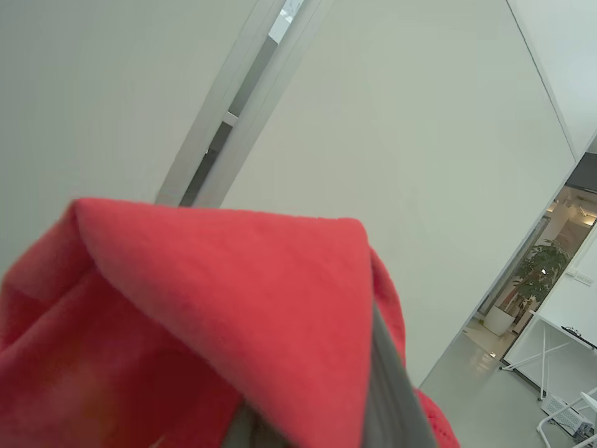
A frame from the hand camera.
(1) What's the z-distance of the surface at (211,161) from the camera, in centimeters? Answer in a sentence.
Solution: In camera coordinates, the surface at (211,161) has a depth of 47.5cm.
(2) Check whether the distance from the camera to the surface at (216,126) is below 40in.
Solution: yes
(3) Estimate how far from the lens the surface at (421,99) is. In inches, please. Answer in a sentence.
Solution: Relative to the camera, the surface at (421,99) sits at a depth of 22.9in.
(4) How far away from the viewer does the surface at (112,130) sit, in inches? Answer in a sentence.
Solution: The distance from the camera to the surface at (112,130) is 15.9in.
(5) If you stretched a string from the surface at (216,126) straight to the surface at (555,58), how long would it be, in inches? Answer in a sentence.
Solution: The segment joining the surface at (216,126) and the surface at (555,58) has a length of 33.1in.
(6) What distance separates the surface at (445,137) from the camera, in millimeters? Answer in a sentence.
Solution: The estimated depth of the surface at (445,137) from the camera is 655mm.
